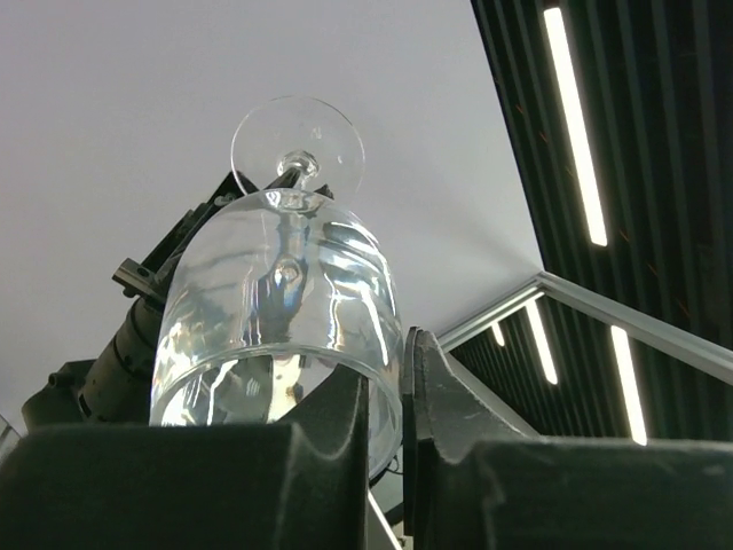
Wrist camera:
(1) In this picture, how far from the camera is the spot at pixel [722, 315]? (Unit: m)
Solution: 2.047 meters
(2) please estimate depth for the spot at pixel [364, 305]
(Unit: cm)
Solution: 12.9 centimeters
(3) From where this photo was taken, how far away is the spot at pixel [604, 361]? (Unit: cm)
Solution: 309.8 centimeters
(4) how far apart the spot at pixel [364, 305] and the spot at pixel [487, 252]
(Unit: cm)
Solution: 84.9 centimeters
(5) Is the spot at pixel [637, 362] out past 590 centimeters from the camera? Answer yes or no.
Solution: no
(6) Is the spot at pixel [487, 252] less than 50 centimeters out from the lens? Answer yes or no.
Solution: no
